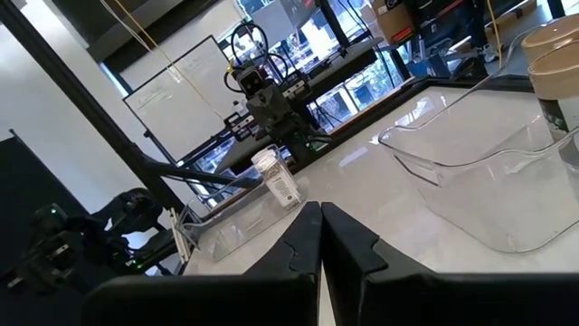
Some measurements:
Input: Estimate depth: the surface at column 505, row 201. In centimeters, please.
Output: 24.5 cm
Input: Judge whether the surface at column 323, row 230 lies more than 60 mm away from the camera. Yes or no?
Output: Yes
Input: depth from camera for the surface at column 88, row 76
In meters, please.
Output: 3.123 m
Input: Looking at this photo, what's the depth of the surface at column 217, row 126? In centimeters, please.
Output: 339.4 cm
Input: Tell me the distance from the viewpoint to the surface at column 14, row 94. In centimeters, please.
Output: 261.4 cm
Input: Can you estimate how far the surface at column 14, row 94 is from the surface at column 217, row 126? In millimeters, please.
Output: 1816 mm
